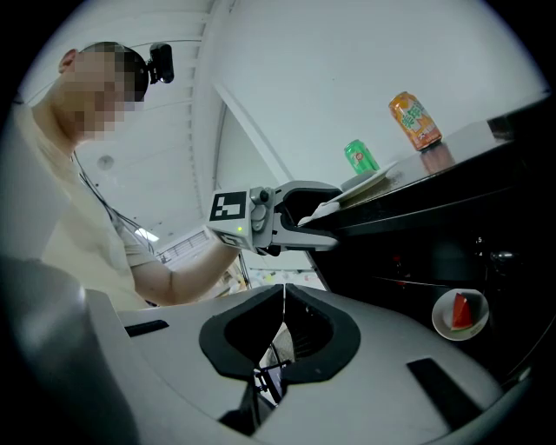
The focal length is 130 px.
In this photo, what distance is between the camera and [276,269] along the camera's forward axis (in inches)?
80.31

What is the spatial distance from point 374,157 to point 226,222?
0.50 metres

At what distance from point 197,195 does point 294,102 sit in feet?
10.71

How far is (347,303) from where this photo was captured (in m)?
0.07

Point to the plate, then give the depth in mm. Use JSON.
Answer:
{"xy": [366, 184], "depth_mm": 156}

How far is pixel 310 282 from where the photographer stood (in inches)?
50.85

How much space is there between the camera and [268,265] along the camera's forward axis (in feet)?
7.38

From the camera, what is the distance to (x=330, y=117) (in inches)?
16.61

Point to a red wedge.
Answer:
(460, 312)

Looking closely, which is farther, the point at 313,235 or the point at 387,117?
the point at 387,117

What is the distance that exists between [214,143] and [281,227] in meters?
2.10

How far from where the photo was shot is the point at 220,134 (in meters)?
1.45

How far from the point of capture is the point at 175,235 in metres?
3.34

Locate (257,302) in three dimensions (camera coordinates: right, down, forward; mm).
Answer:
(-18, 54, 79)

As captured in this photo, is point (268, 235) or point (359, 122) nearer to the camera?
point (268, 235)

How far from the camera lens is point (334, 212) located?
15.7 centimetres

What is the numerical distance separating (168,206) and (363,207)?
11.852 feet

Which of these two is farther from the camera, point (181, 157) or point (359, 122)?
point (181, 157)

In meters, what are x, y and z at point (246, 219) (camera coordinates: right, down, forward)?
(-0.051, -0.003, 0.171)
